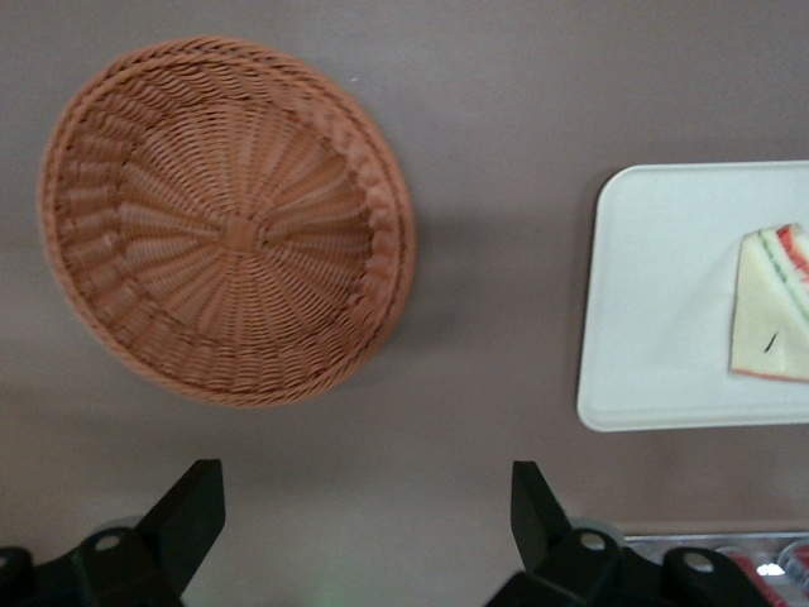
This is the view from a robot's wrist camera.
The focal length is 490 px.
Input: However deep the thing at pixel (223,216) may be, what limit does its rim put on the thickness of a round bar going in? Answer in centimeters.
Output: 27.4 cm
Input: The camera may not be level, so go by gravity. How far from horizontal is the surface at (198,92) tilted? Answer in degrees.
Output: 57 degrees
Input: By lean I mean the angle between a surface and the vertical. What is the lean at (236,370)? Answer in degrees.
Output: 34 degrees
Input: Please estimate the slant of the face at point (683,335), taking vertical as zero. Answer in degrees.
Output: 89 degrees
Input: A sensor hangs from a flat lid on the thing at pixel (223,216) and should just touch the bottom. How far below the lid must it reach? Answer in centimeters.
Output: 4.7 cm
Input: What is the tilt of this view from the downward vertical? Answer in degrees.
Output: 19 degrees
